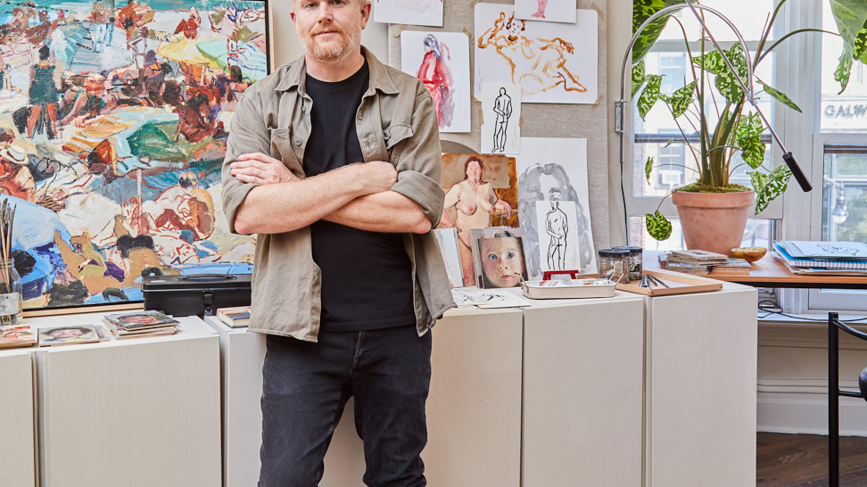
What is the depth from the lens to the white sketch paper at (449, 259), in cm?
268.4
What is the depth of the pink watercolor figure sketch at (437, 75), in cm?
277.0
